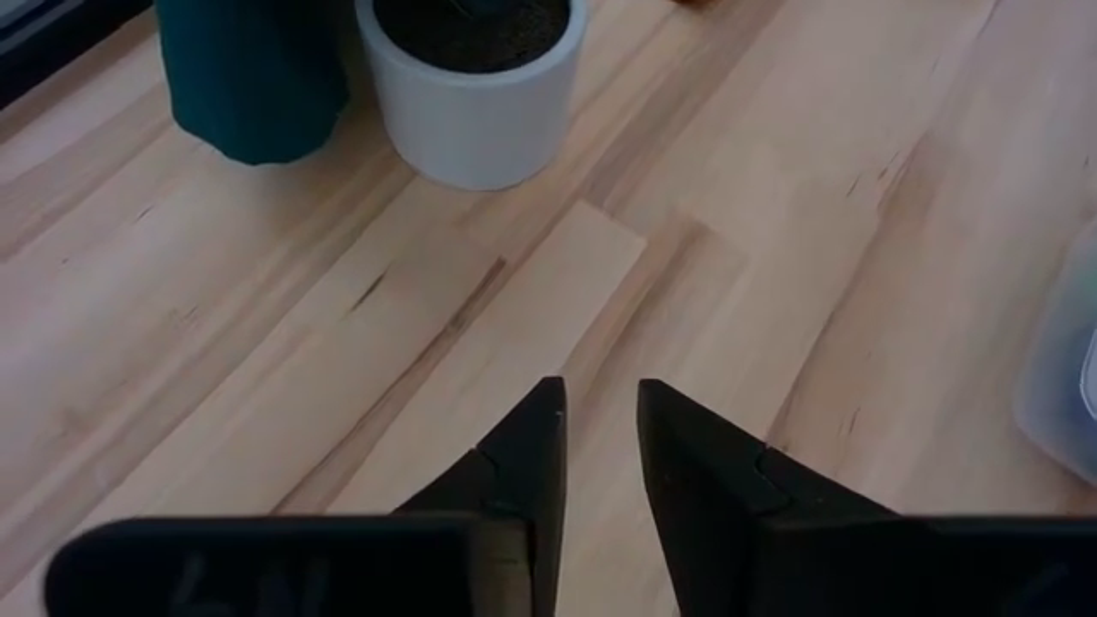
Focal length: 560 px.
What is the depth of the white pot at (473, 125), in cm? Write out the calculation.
Physical size ≈ 8.4 cm
Opposite edges: (377, 95), (569, 95)
Size in the image = 569 − 377 = 192 px
Depth = focal length × physical size ÷ size in the image = 560 × 8.4 ÷ 192 = 24.5 cm
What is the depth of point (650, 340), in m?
0.258
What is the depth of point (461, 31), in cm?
21.8
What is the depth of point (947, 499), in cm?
24.5
